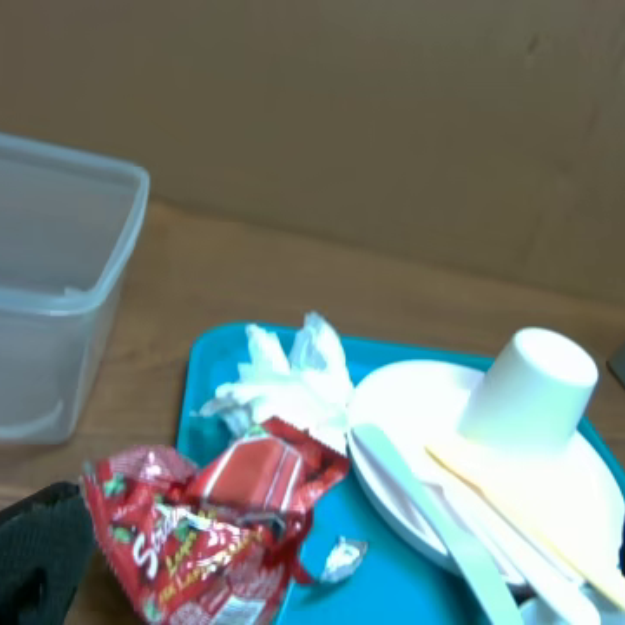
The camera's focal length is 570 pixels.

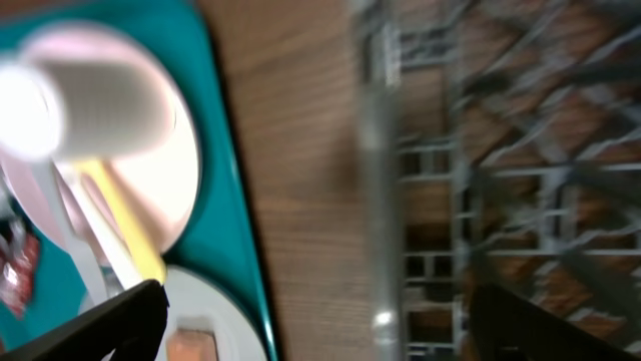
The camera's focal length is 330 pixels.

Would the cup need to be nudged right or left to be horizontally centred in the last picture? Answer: Right.
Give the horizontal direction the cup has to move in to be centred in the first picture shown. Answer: Left.
